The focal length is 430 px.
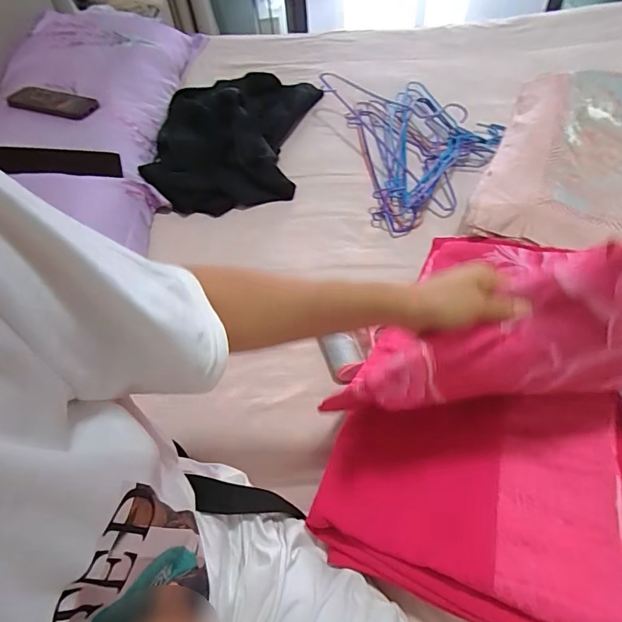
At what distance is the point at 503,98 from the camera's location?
36.94 inches

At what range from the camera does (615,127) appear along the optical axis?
0.687 meters

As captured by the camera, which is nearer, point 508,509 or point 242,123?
point 508,509

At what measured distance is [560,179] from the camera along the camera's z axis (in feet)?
2.093

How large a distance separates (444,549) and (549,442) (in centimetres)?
16.2

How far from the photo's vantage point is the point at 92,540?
0.715ft

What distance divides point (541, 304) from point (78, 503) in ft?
1.172

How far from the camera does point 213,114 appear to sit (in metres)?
0.877

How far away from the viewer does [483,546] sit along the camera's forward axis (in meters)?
0.408

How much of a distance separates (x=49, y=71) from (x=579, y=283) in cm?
119.6

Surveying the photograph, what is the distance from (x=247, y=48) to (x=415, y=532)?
3.816ft

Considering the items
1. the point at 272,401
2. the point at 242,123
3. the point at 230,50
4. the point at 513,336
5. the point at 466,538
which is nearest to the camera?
the point at 513,336

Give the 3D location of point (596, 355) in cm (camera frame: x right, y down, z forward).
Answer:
(25.3, 4.0, 38.0)

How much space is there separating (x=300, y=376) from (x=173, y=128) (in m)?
0.606

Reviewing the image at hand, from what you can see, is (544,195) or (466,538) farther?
(544,195)

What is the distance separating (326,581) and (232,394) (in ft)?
0.815

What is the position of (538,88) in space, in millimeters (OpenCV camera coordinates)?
(399, -390, 752)

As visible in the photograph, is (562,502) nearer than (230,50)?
Yes

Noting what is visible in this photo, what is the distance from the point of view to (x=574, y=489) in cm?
43.3

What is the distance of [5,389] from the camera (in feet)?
0.616

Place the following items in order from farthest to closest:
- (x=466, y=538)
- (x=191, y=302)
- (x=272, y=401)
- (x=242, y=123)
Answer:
(x=242, y=123)
(x=272, y=401)
(x=466, y=538)
(x=191, y=302)

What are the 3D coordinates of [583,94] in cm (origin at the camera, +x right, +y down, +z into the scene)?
(45.1, -35.9, 71.0)

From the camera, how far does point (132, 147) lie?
846mm
